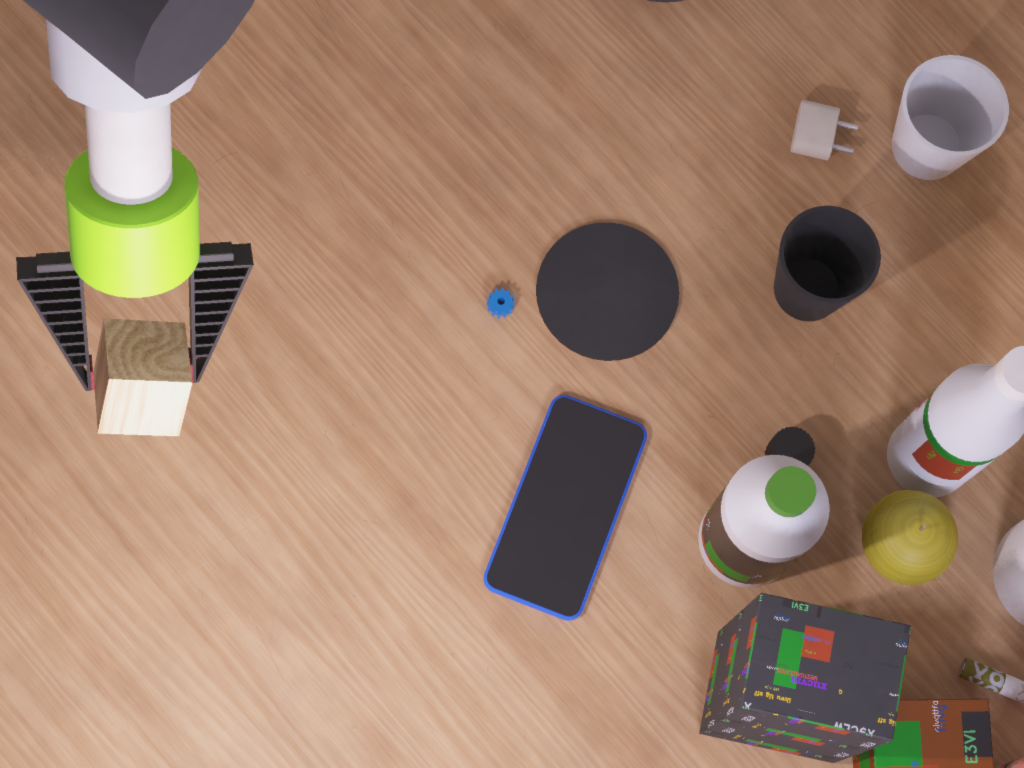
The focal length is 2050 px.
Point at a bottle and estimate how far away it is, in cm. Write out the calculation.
Pixel: (763, 521)
Edge pixels: (726, 485), (799, 557)
Size in the image = sqrt((799 - 726)^2 + (557 - 485)^2) = 103 px
Physical size: about 6.5 cm
Distance from the camera = focal length * physical size / size in the image = 2050 * 6.5 / 103 = 129.4 cm
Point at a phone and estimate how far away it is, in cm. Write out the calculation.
Pixel: (565, 508)
Edge pixels: (528, 605), (603, 409)
Size in the image = sqrt((603 - 528)^2 + (605 - 409)^2) = 210 px
Physical size: about 14.8 cm
Distance from the camera = focal length * physical size / size in the image = 2050 * 14.8 / 210 = 144.5 cm
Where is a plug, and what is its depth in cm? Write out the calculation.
Pixel: (818, 130)
Edge pixels: (819, 158), (831, 106)
Size in the image = sqrt((831 - 819)^2 + (158 - 106)^2) = 53 px
Physical size: about 4.1 cm
Distance from the camera = focal length * physical size / size in the image = 2050 * 4.1 / 53 = 158.6 cm
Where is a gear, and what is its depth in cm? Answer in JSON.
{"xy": [498, 307], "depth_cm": 145.3}
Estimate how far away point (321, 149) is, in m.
1.487
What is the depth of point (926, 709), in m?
1.343
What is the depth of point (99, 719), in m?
1.373
